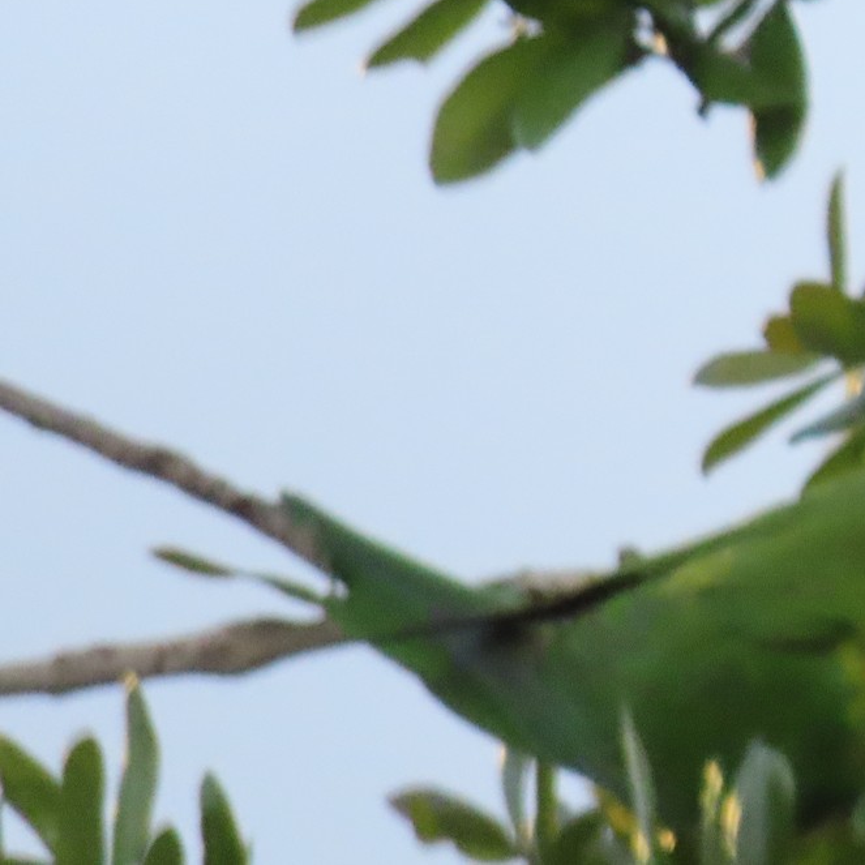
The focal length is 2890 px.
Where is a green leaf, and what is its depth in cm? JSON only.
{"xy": [525, 95], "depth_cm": 75.6}
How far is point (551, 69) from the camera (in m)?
0.756
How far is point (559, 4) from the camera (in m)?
0.754
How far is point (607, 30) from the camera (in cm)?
75.0
